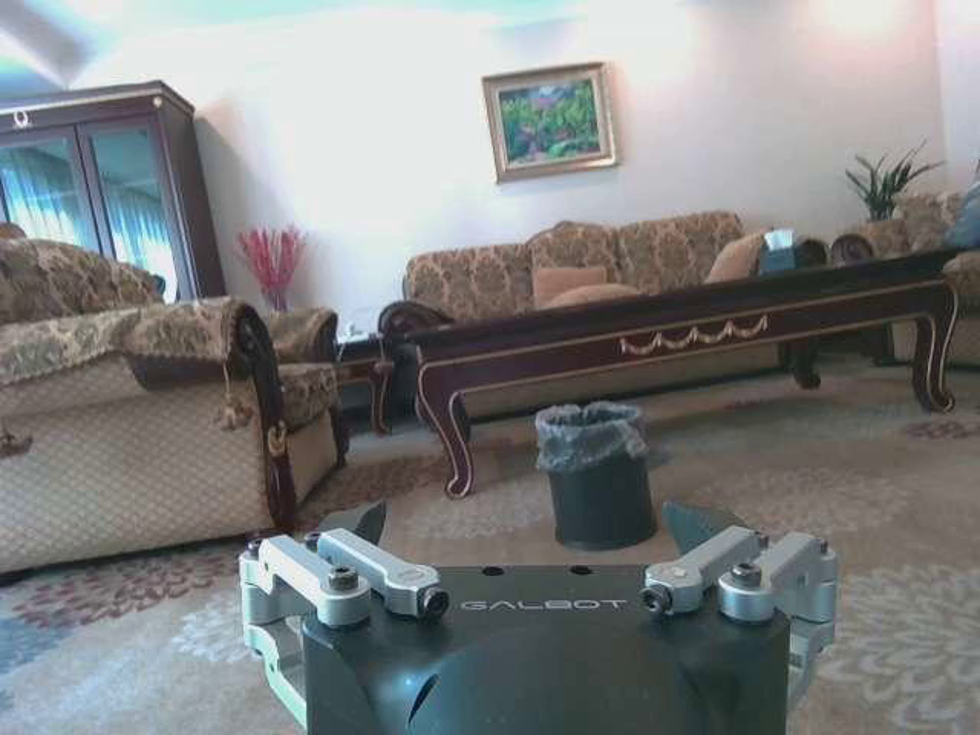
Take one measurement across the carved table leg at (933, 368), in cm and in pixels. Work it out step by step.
Physical size ≈ 31.8 cm
Edges: (933, 411), (935, 310)
Size in pixels = sqrt((935 - 933)^2 + (411 - 310)^2) = 101 px
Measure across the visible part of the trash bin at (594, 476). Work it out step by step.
Physical size ≈ 20.2 cm
Edges: (550, 481), (644, 471)
Size in pixels = sqrt((644 - 550)^2 + (481 - 471)^2) = 95 px
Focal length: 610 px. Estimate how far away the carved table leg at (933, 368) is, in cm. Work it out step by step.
Distance = focal length * physical size / size in pixels = 610 * 31.8 / 101 = 192.1 cm
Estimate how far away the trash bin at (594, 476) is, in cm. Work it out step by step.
Distance = focal length * physical size / size in pixels = 610 * 20.2 / 95 = 129.7 cm
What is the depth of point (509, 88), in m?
3.817
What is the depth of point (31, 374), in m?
1.410
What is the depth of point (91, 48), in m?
3.670
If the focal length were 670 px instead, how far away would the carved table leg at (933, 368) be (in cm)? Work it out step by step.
Distance = focal length * physical size / size in pixels = 670 * 31.8 / 101 = 211.0 cm
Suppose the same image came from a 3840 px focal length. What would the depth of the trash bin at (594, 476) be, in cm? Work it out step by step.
Distance = focal length * physical size / size in pixels = 3840 * 20.2 / 95 = 816.5 cm
